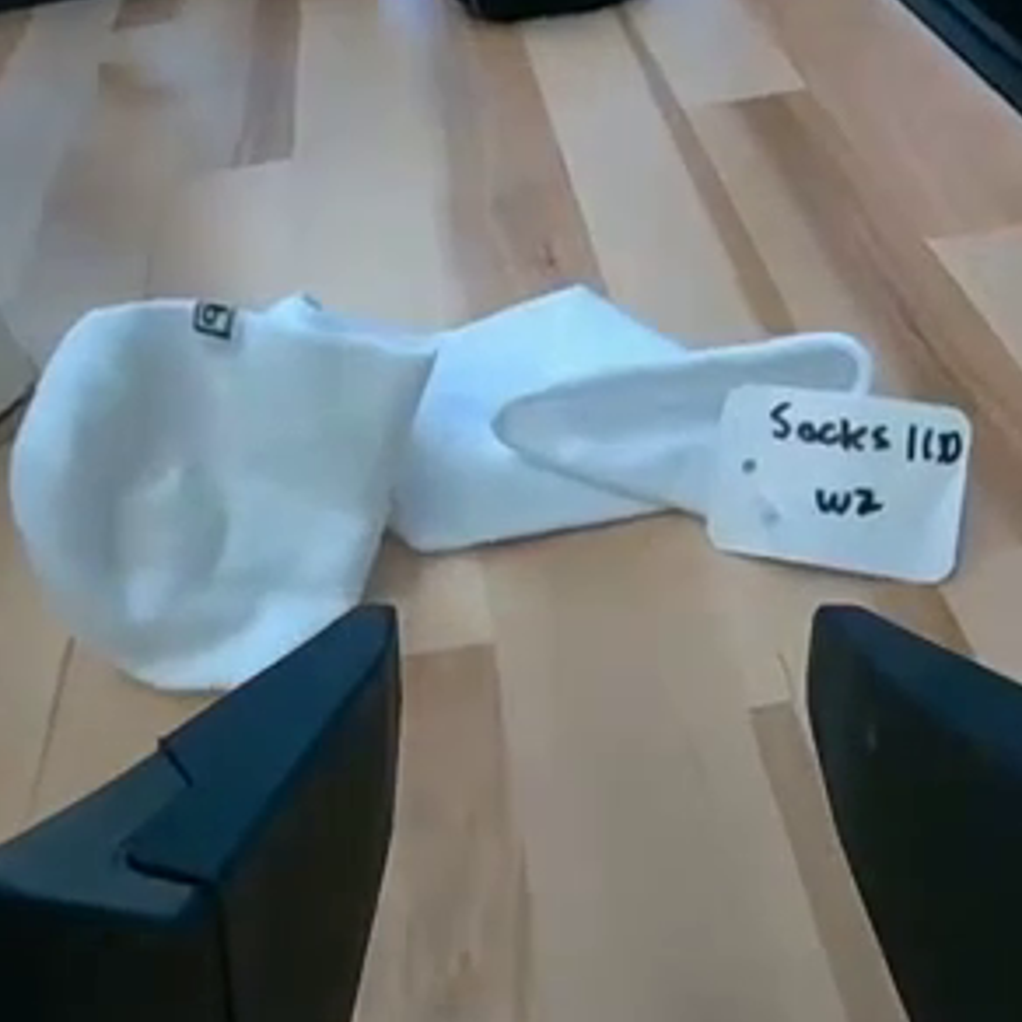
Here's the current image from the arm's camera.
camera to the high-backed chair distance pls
Not in view.
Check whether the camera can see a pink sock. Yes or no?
No.
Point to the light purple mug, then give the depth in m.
Not in this picture.
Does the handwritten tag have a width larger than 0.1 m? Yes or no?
No.
